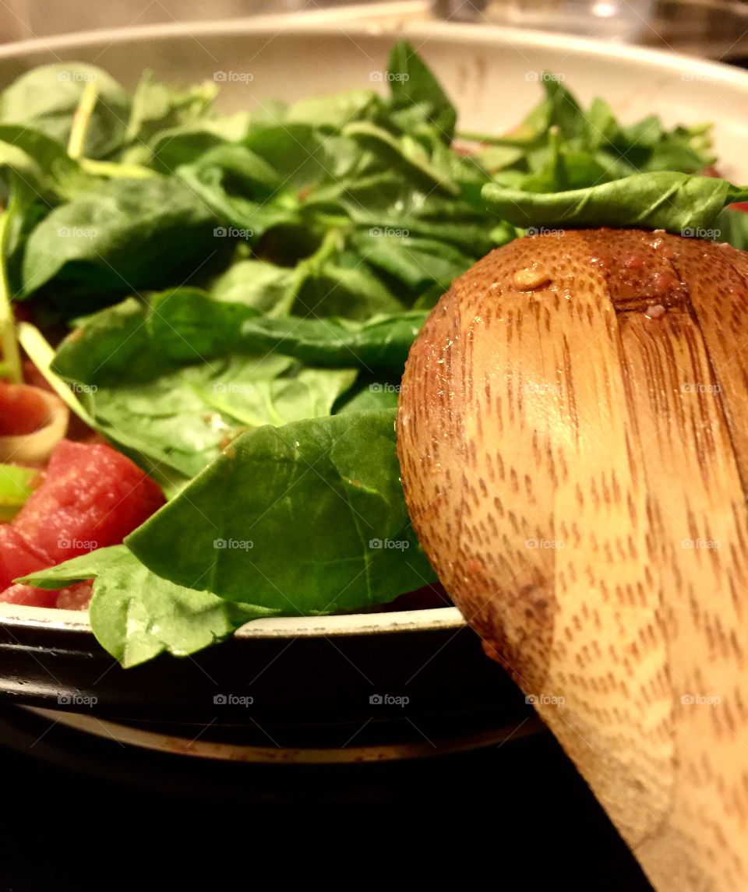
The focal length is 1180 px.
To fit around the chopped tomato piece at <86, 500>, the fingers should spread 21 mm.
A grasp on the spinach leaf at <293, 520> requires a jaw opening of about 31 mm.
